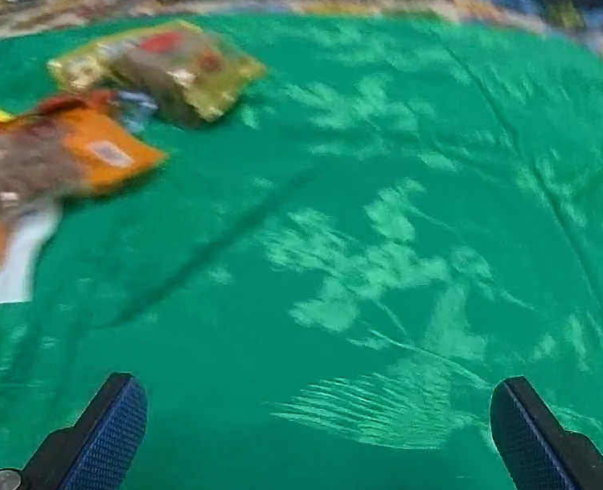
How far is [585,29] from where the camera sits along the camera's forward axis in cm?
91.2

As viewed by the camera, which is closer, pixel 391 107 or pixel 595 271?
pixel 595 271

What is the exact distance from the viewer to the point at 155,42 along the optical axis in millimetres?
350

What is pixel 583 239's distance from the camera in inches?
9.72

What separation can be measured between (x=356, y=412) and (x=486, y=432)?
1.92 inches

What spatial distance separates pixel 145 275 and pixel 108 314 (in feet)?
0.09

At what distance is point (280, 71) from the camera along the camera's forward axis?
16.74 inches

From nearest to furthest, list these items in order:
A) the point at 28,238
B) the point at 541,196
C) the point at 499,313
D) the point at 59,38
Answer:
the point at 499,313
the point at 28,238
the point at 541,196
the point at 59,38

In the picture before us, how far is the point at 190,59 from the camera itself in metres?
0.32

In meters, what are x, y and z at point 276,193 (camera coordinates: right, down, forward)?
(-0.014, -0.029, 0.276)

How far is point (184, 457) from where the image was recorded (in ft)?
0.51

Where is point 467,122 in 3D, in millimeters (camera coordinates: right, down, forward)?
(125, -93, 352)

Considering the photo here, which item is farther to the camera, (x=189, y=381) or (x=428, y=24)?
(x=428, y=24)

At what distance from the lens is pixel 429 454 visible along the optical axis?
6.20 inches

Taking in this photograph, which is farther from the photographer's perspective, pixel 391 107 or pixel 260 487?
pixel 391 107

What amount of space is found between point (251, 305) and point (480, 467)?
0.12 m

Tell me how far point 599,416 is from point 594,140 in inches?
10.43

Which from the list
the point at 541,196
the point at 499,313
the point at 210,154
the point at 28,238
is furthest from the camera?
the point at 210,154

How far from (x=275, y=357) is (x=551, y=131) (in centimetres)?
29.5

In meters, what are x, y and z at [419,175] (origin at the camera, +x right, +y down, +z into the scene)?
(0.071, -0.042, 0.293)

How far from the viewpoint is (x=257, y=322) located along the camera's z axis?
20.4 centimetres

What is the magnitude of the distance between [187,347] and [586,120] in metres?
0.38

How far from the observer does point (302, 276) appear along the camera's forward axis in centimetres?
22.5
